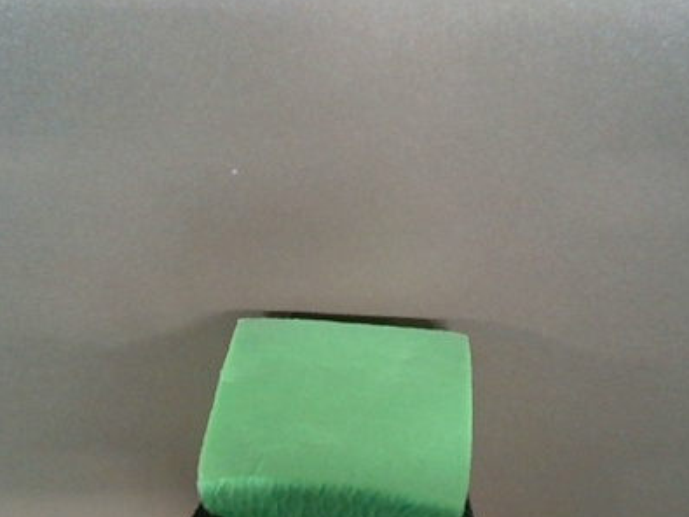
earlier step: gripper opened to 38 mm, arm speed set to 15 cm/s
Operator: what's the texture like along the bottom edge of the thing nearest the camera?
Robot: it looks rough and ridged, with a jagged, fuzzy edge.
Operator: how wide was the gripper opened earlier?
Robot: 38 mm
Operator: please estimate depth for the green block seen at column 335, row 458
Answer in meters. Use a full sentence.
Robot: The camera's distance to the green block seen at column 335, row 458 comes out to 0.132 m.
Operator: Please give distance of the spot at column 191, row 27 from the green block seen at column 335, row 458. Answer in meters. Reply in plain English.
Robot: Straight-line distance, the spot at column 191, row 27 to the green block seen at column 335, row 458: 0.102 m.
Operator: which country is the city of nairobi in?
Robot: kenya
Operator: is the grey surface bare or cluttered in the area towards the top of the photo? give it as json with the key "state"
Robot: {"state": "bare"}
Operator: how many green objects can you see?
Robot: just one
